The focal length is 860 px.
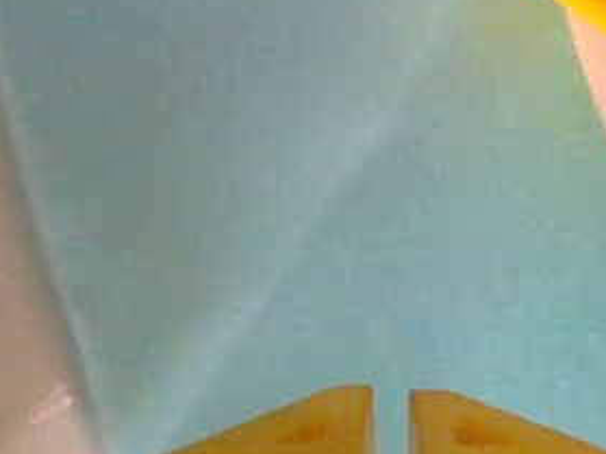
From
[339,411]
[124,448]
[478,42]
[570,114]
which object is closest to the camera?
[339,411]

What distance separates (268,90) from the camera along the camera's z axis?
110 mm

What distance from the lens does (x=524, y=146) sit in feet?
0.490

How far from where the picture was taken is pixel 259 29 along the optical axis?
0.349 feet

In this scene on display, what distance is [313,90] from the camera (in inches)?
4.52

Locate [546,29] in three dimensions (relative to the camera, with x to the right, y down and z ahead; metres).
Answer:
(0.043, -0.035, 0.145)

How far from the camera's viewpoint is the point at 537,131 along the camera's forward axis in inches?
5.93

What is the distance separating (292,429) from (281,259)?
0.038m

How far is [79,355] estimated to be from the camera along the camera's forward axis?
103mm

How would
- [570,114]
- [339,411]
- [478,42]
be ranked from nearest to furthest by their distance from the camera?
1. [339,411]
2. [478,42]
3. [570,114]

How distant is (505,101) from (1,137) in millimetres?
84

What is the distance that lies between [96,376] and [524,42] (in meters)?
0.086

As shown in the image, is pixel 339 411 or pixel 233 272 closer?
pixel 339 411

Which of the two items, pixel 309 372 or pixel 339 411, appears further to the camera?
pixel 309 372

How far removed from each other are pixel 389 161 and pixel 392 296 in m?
0.022

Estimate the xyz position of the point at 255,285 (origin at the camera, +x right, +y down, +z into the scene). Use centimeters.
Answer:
(-0.6, 0.8, 11.8)

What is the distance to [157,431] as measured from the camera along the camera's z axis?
11.3 centimetres

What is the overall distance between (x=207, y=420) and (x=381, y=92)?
1.99 inches

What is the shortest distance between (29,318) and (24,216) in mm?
12

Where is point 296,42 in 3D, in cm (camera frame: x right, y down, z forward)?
(-0.1, -2.4, 11.1)

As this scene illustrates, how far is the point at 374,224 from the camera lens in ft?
0.425

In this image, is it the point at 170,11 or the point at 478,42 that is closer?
the point at 170,11

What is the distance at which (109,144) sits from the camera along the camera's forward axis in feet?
0.322
